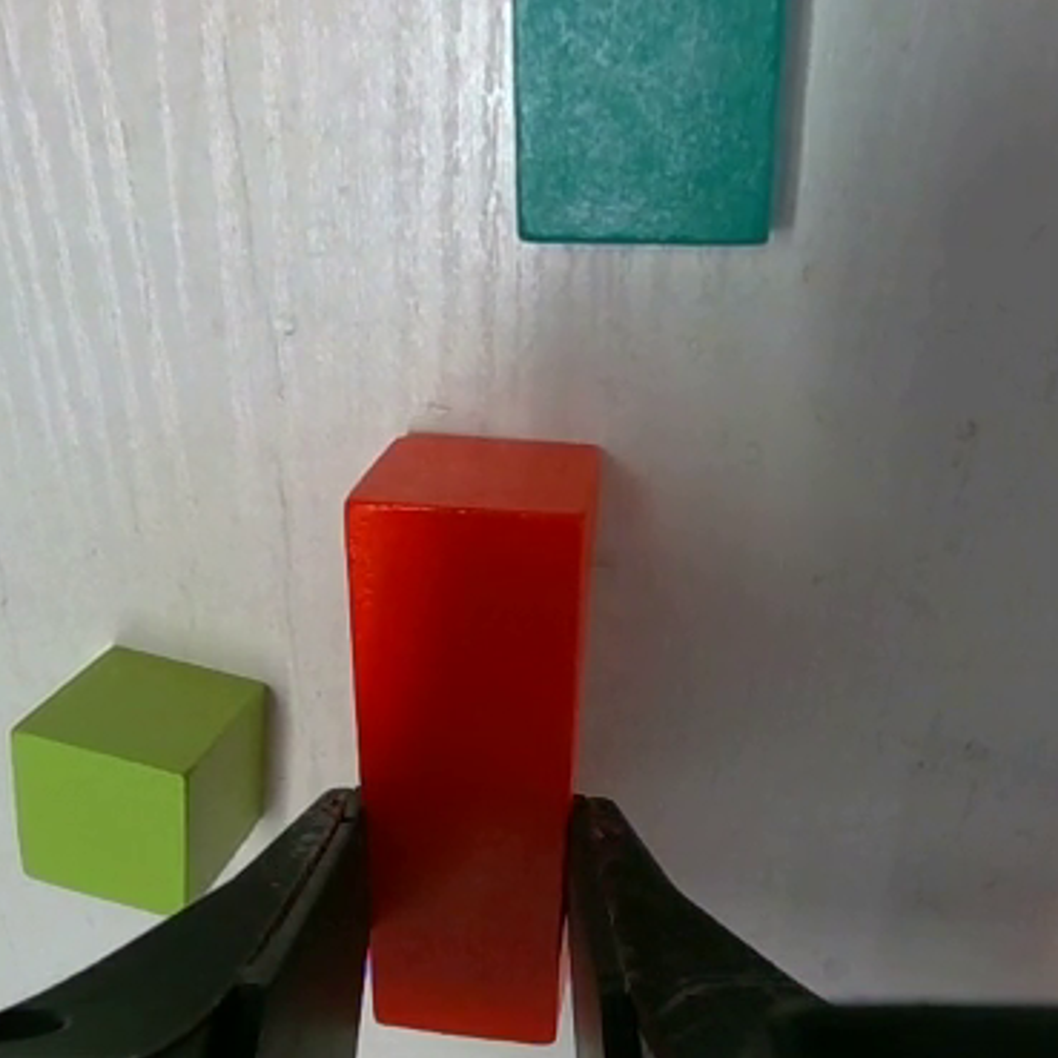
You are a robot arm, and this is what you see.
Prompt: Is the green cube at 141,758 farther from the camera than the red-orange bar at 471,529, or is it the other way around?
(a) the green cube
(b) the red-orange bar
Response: (a) the green cube

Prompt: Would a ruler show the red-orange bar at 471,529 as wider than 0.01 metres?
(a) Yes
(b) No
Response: (a) Yes

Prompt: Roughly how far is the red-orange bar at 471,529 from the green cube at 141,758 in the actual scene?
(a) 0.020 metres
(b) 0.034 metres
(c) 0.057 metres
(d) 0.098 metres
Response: (c) 0.057 metres

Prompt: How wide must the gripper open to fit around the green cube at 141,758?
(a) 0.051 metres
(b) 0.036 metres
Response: (b) 0.036 metres

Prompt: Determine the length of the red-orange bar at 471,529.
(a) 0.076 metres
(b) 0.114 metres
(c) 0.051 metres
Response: (a) 0.076 metres

